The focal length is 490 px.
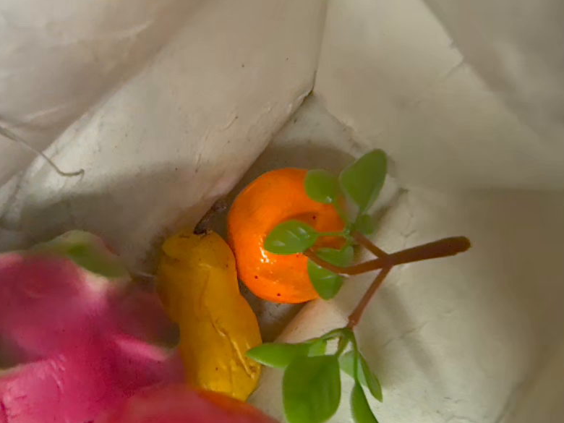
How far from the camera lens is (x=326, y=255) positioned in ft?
0.74

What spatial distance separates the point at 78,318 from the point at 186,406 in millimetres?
74

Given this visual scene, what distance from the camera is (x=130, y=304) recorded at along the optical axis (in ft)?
0.50

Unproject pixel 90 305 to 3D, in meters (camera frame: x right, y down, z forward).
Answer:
(-0.060, 0.028, 0.144)

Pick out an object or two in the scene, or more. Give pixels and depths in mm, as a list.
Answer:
- wrinkled yellow fruit (207, 323): 205 mm
- magenta dragon fruit (39, 368): 131 mm
- glossy orange mandarin (256, 270): 224 mm

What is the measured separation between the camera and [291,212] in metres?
0.23

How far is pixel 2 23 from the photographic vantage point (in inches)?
3.24

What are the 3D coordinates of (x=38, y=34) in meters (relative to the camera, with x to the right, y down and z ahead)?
(-0.047, -0.032, 0.089)

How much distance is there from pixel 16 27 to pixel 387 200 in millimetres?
208

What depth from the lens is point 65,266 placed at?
5.87 inches

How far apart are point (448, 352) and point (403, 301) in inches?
1.17

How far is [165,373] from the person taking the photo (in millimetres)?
154

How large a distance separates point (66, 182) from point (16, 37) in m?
0.10

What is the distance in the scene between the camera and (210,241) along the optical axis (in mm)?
223

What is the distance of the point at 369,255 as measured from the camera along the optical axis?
0.787 feet
